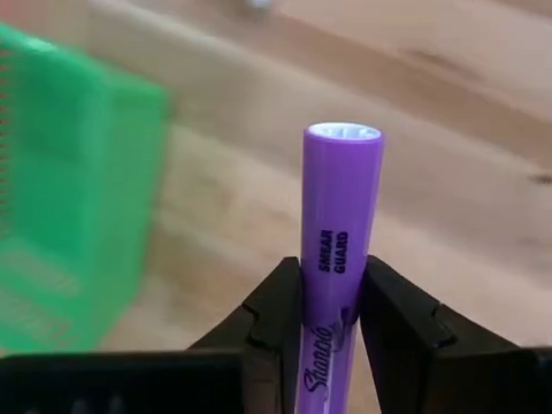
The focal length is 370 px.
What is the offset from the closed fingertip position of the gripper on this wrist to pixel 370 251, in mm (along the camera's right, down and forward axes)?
(27, 2, 59)

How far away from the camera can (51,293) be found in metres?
0.21

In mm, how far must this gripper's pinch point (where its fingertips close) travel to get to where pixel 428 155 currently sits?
69

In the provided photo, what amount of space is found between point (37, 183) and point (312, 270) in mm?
195

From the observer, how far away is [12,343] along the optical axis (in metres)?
0.19

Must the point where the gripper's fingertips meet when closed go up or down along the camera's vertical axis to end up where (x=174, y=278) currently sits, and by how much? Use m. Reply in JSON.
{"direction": "down", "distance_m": 0.022}

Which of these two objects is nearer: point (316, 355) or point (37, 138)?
point (316, 355)

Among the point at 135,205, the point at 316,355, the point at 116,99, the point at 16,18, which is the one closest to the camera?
the point at 316,355

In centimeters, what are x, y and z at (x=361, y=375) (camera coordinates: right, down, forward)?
(4.5, 8.8, 19.2)

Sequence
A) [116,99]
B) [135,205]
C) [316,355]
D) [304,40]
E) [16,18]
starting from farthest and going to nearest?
[16,18]
[135,205]
[304,40]
[116,99]
[316,355]

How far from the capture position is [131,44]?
0.17 m

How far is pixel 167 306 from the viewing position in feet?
0.73

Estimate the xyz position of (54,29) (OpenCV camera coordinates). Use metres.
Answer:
(-0.108, -0.087, 0.186)

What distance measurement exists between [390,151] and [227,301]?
4.68 inches

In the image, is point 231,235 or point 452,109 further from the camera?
point 231,235

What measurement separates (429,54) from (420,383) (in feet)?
0.38

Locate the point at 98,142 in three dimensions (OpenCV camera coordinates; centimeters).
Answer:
(-5.9, -2.2, 12.7)

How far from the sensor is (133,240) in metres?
0.19

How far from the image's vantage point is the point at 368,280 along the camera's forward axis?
0.09 m

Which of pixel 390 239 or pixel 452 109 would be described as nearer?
pixel 452 109

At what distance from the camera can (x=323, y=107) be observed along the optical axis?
154 mm

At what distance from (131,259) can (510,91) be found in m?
0.18

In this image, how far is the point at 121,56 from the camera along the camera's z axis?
0.18 m

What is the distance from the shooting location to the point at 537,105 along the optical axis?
0.13 m

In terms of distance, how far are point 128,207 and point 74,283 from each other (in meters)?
0.09

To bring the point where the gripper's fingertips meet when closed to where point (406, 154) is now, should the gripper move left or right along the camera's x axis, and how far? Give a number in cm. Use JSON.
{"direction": "right", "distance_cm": 3.6}
